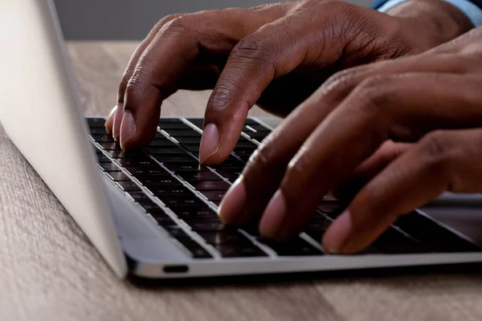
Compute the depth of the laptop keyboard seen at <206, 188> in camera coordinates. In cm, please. about 48.3cm
